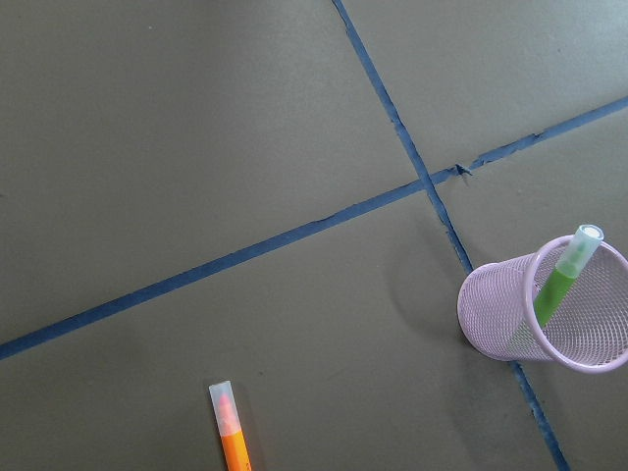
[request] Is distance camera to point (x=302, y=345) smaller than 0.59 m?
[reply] Yes.
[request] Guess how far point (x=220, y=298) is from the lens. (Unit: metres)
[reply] 0.354 m.
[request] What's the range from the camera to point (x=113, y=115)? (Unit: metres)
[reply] 0.371 m.
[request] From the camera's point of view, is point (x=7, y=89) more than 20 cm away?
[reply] Yes.
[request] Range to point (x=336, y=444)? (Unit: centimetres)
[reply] 34.5 cm.
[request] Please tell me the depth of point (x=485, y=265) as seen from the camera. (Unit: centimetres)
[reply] 39.3 cm.
